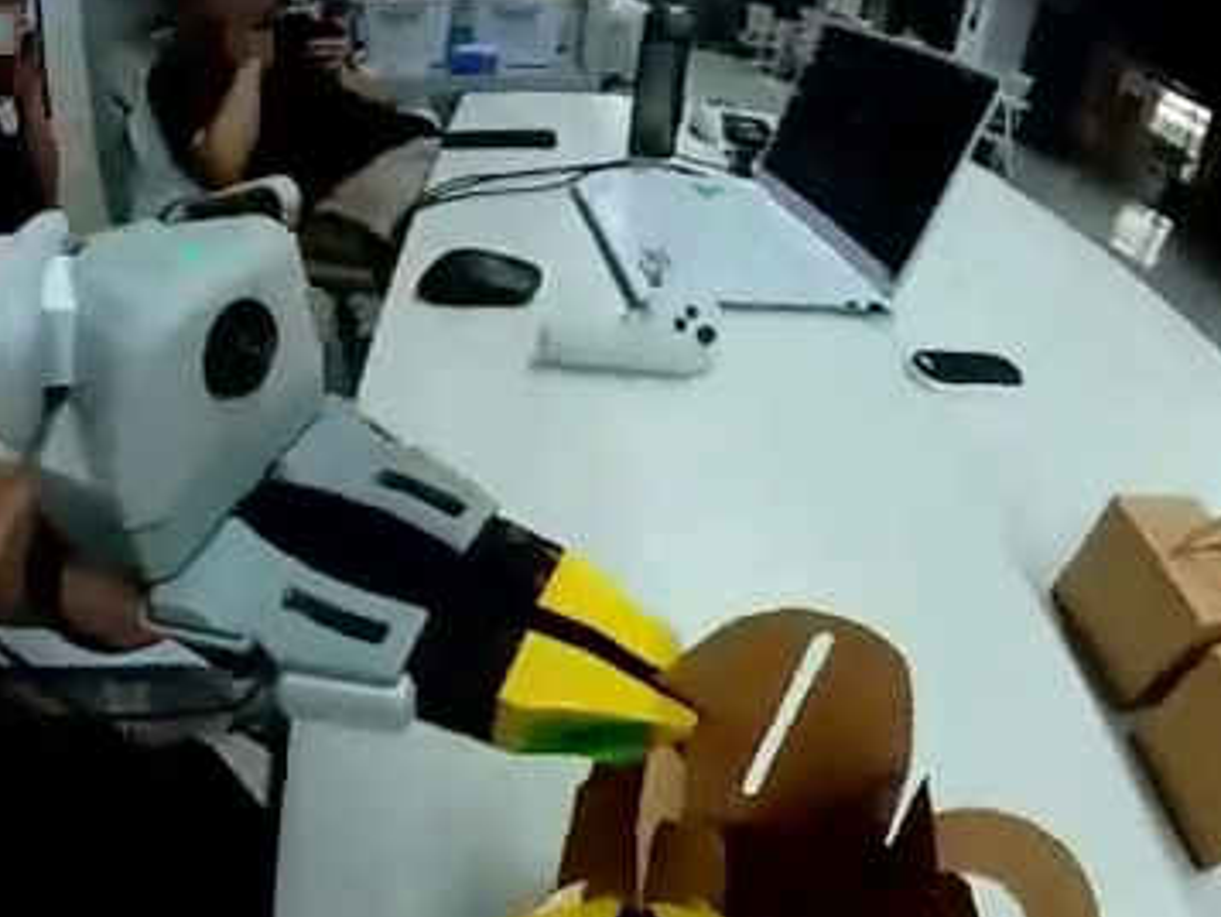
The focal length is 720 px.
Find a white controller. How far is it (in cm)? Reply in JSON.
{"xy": [665, 340], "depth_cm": 48.3}
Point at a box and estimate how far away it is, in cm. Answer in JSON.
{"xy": [1157, 586], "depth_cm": 31.4}
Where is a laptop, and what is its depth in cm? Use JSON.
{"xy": [825, 234], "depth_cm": 69.7}
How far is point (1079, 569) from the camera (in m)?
0.376
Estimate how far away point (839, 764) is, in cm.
18.2
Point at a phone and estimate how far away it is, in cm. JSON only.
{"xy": [962, 371], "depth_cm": 55.7}
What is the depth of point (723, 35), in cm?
499.3
